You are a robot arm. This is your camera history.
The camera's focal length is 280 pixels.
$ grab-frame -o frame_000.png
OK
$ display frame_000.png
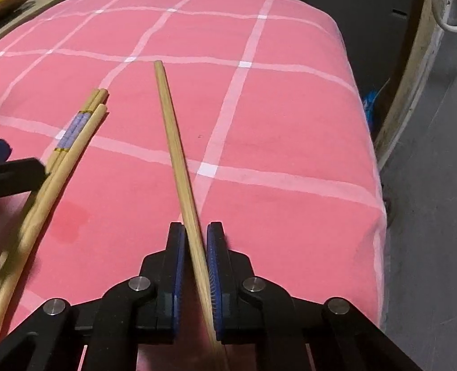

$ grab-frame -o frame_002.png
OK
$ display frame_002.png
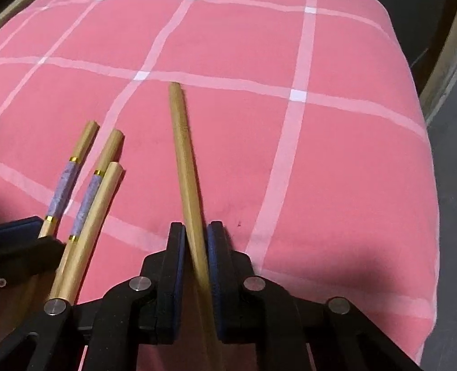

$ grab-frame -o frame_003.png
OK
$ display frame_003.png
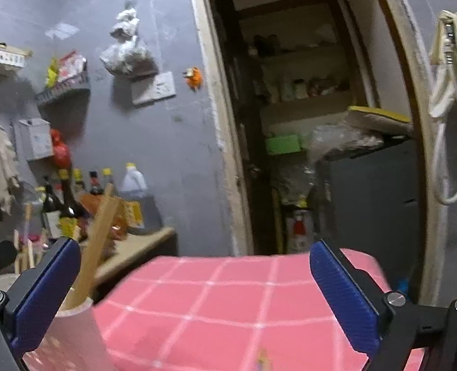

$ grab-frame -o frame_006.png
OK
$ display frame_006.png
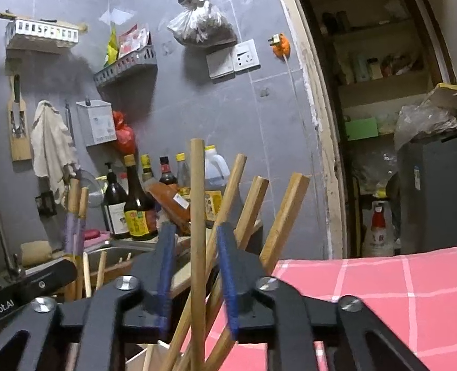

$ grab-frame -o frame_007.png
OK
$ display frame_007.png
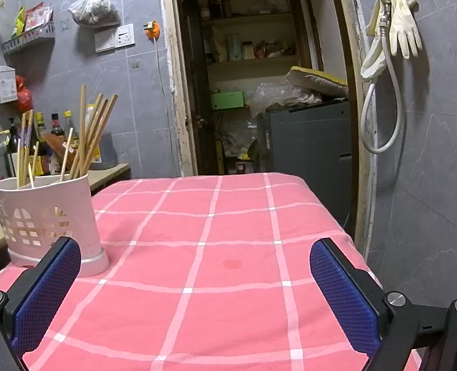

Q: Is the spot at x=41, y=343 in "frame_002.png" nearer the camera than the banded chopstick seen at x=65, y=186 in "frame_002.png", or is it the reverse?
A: spot at x=41, y=343 in "frame_002.png"
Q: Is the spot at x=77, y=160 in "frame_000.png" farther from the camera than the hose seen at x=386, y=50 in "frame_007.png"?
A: No.
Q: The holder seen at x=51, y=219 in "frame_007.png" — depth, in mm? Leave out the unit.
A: 292
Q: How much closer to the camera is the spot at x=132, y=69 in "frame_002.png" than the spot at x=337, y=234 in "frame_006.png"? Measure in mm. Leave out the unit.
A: 598
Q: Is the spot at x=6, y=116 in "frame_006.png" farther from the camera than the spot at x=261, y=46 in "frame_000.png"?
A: Yes.
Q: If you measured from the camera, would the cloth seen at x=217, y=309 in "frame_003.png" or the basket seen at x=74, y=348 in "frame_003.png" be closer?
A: basket
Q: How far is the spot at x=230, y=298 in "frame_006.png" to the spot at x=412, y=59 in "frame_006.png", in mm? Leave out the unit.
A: 2162
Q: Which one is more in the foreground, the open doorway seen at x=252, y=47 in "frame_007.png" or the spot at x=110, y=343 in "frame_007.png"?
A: spot at x=110, y=343 in "frame_007.png"
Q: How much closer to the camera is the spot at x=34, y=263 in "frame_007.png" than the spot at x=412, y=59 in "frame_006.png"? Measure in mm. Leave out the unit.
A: 1201
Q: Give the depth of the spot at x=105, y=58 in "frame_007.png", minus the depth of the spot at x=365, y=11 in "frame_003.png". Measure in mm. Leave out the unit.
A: -395
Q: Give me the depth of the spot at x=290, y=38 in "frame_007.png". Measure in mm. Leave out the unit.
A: 2031
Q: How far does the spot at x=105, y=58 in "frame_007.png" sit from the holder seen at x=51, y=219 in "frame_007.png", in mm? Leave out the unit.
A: 871
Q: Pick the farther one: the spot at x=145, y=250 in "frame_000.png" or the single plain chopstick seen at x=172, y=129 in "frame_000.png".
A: single plain chopstick seen at x=172, y=129 in "frame_000.png"
